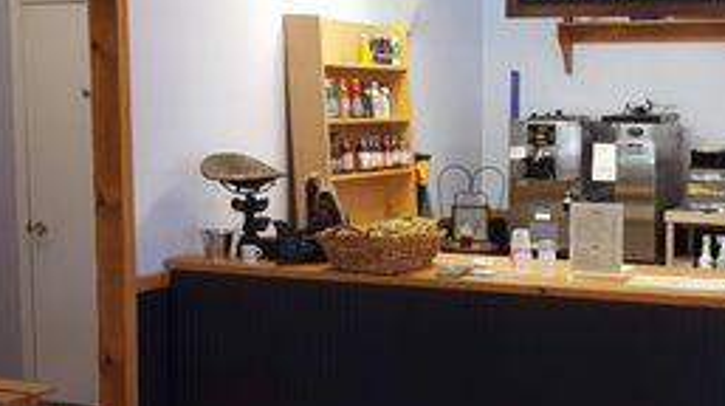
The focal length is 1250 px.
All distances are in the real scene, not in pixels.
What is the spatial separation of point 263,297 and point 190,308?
347mm

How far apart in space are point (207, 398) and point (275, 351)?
390mm

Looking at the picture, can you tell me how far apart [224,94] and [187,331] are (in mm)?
995

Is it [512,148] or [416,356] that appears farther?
[512,148]

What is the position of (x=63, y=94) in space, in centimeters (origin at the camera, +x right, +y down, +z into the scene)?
(-137, -50, 612)

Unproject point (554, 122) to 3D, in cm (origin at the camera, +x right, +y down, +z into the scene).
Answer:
(103, -43, 665)

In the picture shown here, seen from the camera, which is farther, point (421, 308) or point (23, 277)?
point (23, 277)

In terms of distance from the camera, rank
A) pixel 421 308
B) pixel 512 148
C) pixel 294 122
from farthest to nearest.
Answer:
pixel 512 148, pixel 294 122, pixel 421 308

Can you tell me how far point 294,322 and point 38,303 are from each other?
2003 millimetres

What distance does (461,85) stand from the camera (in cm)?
732

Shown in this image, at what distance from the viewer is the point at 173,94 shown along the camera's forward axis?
504 centimetres

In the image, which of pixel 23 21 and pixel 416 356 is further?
pixel 23 21

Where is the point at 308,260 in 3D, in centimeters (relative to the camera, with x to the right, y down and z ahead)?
(-20, 22, 487)

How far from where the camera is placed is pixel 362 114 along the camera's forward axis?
19.6 feet

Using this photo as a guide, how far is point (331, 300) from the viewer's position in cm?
469

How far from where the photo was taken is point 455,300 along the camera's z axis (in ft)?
14.6

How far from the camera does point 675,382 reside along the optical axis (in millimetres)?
4078

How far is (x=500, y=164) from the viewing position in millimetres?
7577

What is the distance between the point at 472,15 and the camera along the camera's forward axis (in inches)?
292

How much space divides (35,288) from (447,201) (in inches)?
91.9

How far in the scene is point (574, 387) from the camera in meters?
4.28

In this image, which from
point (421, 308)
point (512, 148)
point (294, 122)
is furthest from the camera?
point (512, 148)

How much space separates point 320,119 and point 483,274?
137 cm
